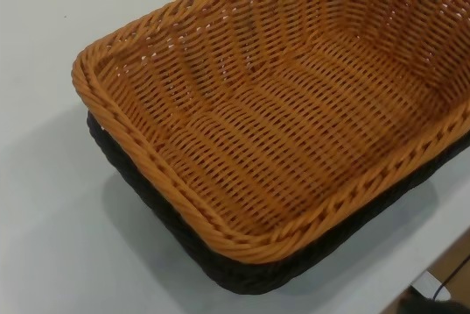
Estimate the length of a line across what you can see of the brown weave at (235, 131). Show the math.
Actual size: about 23.6 cm
Endpoints: (109, 131), (466, 131)
Apparent size = 466 - 109 = 357 px
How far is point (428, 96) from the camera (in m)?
0.499
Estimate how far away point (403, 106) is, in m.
0.497
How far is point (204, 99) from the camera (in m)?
0.479
